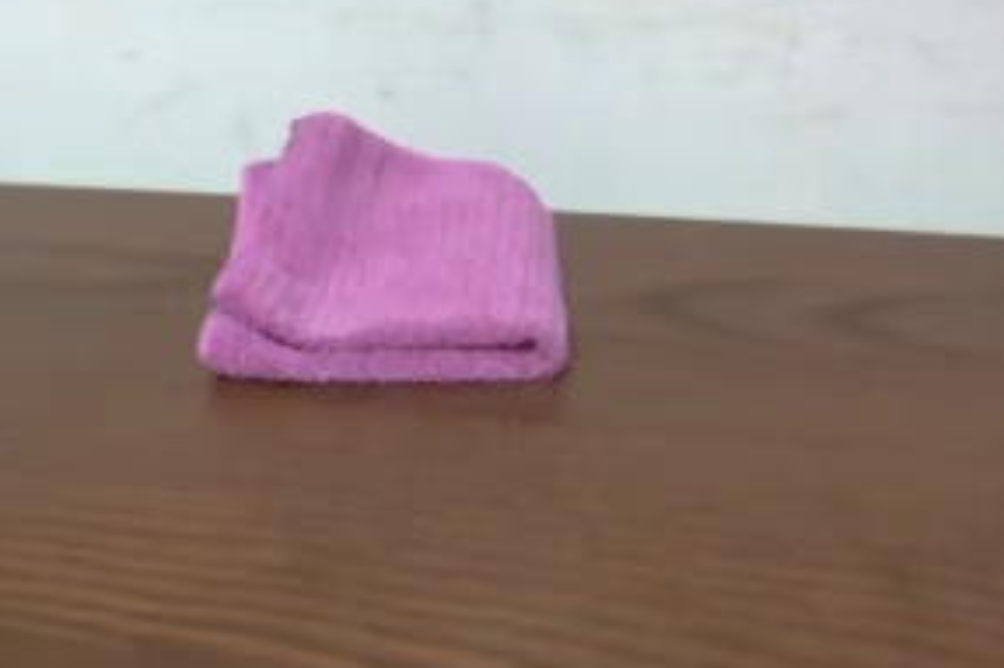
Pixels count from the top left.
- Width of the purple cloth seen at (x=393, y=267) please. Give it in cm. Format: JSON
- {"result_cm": 14.1}
